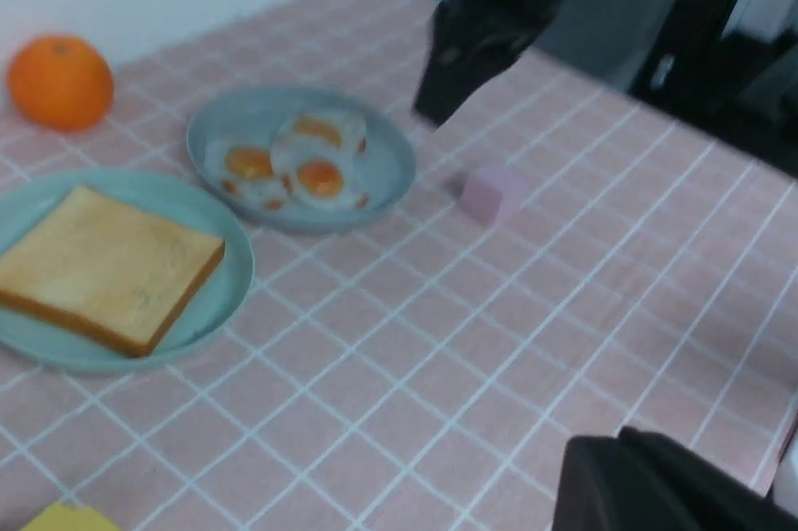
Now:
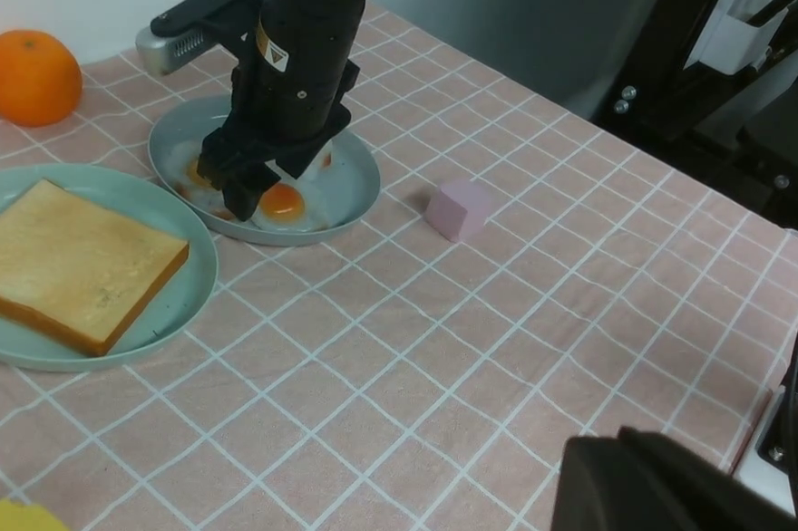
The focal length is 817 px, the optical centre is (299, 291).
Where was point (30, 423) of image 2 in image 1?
[78, 427]
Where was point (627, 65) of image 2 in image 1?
[662, 36]
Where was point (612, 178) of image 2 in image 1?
[651, 155]
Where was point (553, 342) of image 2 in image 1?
[595, 325]
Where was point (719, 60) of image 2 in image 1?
[759, 27]
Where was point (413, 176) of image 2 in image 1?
[448, 161]
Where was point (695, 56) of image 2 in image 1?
[733, 23]
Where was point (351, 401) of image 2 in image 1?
[392, 394]
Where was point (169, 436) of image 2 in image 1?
[214, 435]
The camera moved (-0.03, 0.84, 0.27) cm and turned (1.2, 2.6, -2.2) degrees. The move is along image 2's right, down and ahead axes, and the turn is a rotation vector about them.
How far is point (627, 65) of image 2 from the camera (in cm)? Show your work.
Same point in image 1: (662, 36)
Lens distortion: small
Corrected for the turn = (662, 36) rotated by (-1.2, -2.6, 2.2) degrees = (625, 72)
Parallax in y = 72 - 65 = 7 px, too small to triangulate
Depth: about 94.7 cm
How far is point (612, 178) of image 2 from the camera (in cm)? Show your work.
Same point in image 1: (651, 155)
Lens distortion: small
Corrected for the turn = (651, 155) rotated by (-1.2, -2.6, 2.2) degrees = (611, 187)
Parallax in y = 187 - 178 = 9 px, too small to triangulate
Depth: about 89.5 cm
